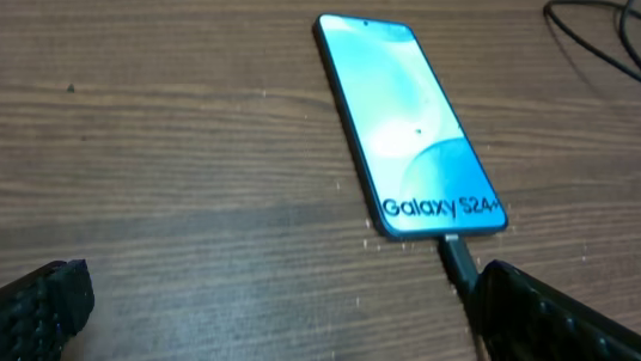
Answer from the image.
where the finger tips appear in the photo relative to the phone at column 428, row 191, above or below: Below.
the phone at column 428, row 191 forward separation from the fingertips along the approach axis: 3.8 inches.
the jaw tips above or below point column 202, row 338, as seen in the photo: Above.
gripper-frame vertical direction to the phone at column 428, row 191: Down.
